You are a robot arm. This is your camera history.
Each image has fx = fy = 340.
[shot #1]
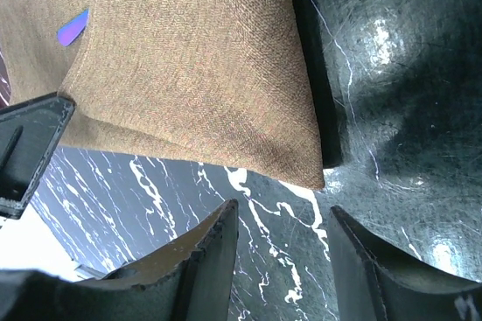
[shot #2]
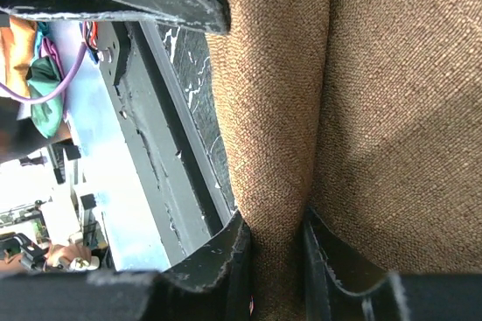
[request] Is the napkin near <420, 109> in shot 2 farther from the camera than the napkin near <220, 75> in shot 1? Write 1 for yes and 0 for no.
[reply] 0
